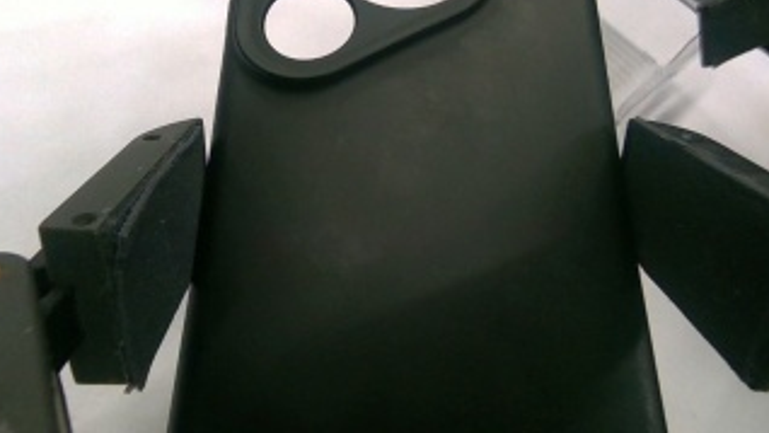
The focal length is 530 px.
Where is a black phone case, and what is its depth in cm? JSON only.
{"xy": [417, 296], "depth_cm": 7.9}
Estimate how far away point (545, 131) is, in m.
0.089
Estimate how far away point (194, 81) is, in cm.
20.3
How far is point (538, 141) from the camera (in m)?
0.088
